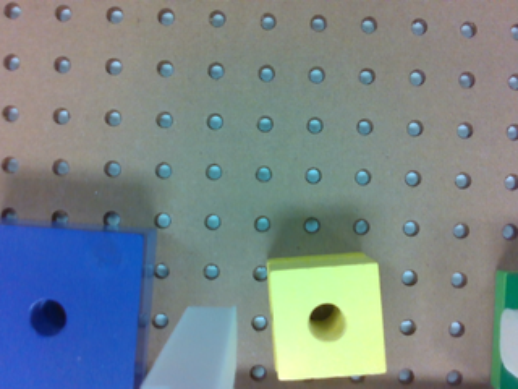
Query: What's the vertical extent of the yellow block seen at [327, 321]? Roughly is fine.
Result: Approximately 3 cm.
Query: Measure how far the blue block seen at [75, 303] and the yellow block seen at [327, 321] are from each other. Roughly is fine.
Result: Approximately 12 cm.
